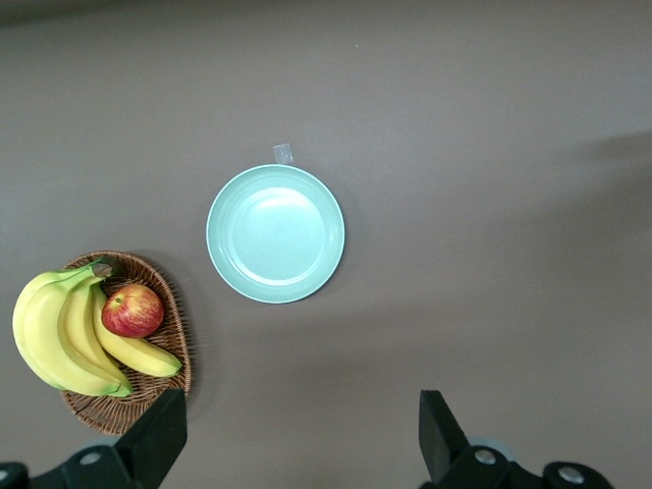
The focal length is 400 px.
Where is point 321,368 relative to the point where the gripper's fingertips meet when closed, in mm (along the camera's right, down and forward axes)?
(-1, 118, 433)

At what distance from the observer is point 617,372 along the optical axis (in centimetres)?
57.8

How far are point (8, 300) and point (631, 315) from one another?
94.4cm

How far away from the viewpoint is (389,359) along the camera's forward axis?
23.28 inches

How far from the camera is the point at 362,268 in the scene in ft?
1.919

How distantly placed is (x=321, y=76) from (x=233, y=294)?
346 millimetres

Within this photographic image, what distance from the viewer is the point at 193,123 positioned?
1.912 ft

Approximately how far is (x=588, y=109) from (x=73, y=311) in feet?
2.499

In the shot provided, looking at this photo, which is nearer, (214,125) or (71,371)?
(71,371)

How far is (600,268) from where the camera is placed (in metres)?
0.570

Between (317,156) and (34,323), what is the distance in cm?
42.6

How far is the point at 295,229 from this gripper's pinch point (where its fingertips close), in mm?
426

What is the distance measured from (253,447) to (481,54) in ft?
2.222

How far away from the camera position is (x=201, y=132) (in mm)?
583

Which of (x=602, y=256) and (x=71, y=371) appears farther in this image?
(x=602, y=256)

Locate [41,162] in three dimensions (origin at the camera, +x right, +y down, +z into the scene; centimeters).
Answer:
(-43.9, -13.2, 59.7)

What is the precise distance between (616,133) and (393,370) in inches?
18.41

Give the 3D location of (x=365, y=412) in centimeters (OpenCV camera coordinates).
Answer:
(5.5, 24.8, 59.9)

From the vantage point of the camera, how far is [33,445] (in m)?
0.628

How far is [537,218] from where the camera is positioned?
0.569m

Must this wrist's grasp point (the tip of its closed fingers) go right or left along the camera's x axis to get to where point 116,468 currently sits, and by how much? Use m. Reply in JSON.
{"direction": "left", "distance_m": 0.044}

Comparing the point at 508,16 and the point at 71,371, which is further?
the point at 508,16

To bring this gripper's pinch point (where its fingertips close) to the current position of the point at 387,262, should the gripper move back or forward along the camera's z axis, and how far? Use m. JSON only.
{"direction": "forward", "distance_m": 0.418}

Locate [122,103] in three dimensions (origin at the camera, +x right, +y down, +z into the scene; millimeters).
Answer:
(-309, -218, 586)

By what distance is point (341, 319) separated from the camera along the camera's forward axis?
59.1 centimetres
